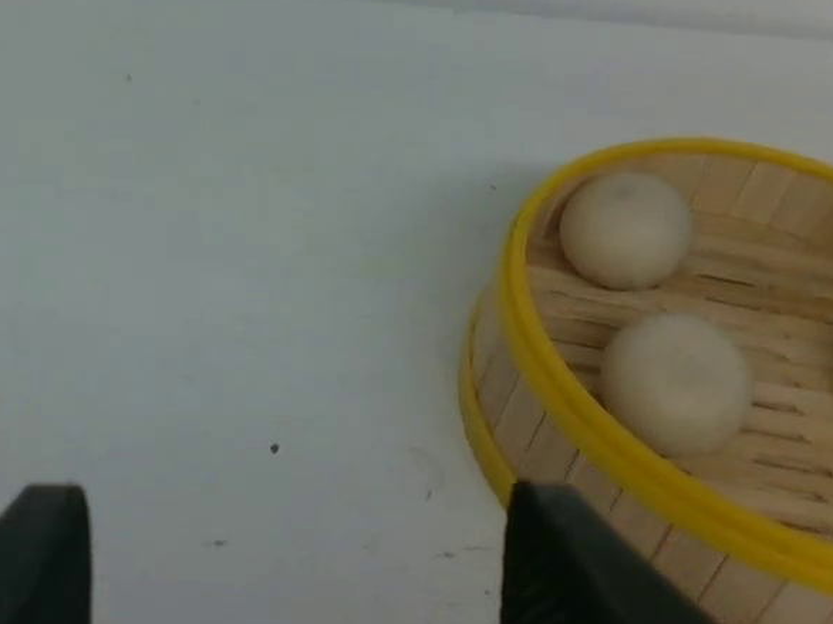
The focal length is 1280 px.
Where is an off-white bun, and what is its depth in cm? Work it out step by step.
Position in the image: (627, 223)
Endpoints: (559, 231), (692, 231)
Size in pixels = 692 − 559 = 133 px
Actual size ≈ 5.3 cm
Depth = focal length × actual size ÷ size in pixels = 1280 × 5.3 ÷ 133 = 51.0 cm
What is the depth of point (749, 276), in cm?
56.2
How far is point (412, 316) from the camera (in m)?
0.545
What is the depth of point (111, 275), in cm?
53.6
